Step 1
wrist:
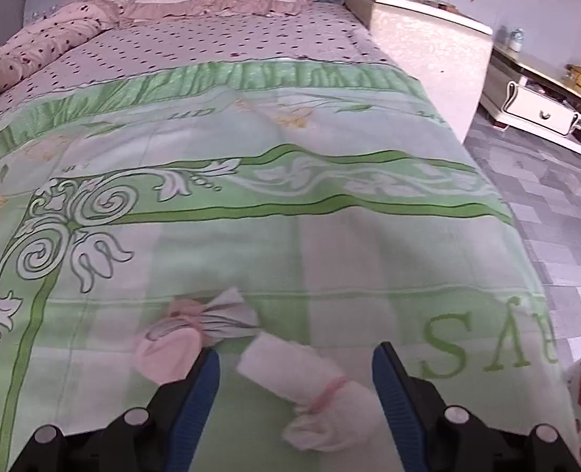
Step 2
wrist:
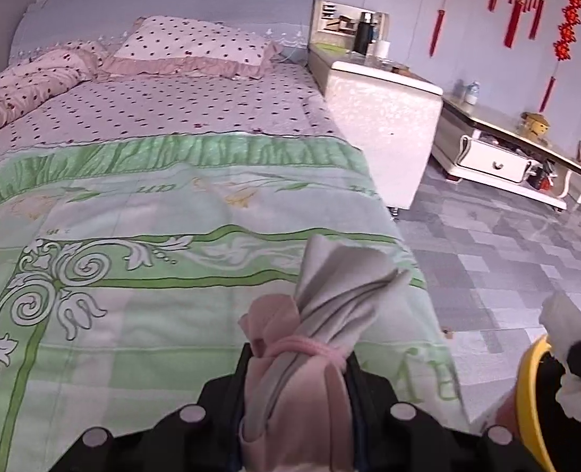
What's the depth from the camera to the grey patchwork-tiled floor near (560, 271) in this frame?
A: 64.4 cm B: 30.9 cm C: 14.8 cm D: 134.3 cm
D
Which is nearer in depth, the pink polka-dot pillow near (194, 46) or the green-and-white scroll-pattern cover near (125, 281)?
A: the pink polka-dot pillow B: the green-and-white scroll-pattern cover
B
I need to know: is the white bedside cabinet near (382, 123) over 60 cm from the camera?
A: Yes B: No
A
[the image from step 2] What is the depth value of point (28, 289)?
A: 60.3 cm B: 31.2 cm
B
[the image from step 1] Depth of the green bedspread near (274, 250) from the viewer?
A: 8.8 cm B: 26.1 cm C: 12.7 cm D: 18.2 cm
B
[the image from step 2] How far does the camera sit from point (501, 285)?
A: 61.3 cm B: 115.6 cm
B
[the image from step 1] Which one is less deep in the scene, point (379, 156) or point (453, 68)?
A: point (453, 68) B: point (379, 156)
B
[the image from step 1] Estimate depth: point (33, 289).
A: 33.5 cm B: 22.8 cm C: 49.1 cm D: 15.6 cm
B
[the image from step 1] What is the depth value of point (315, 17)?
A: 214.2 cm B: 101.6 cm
B
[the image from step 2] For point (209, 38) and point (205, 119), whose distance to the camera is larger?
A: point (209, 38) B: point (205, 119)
A
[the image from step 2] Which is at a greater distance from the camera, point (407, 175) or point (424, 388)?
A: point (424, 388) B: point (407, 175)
B
